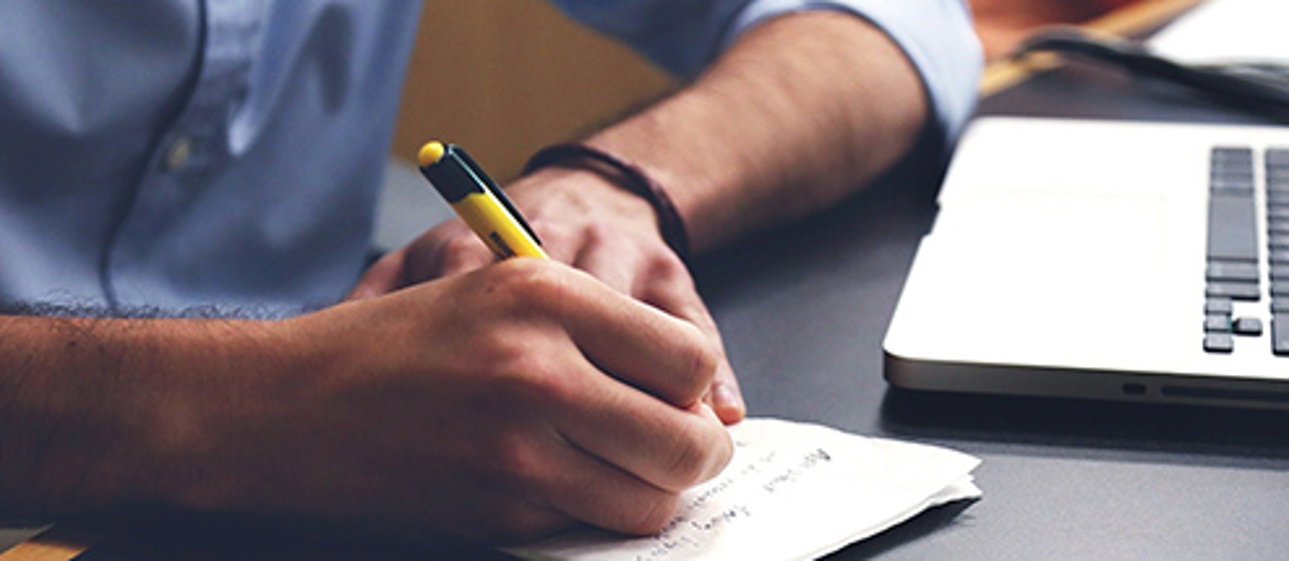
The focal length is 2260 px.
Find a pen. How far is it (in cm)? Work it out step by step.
Pixel: (478, 202)
Edges: (426, 144), (533, 257)
Size in pixels = √((533 - 426)² + (257 - 144)²) = 156 px
Physical size ≈ 4.7 cm
Distance from the camera = focal length × physical size / size in pixels = 2260 × 4.7 / 156 = 68.1 cm
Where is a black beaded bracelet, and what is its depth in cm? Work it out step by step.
Pixel: (622, 181)
Edges: (546, 147), (687, 233)
Size in pixels = √((687 - 546)² + (233 - 147)²) = 165 px
Physical size ≈ 6.7 cm
Distance from the camera = focal length × physical size / size in pixels = 2260 × 6.7 / 165 = 91.8 cm
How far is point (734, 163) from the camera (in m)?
0.94
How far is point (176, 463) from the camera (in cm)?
67.2
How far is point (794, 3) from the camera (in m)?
1.09
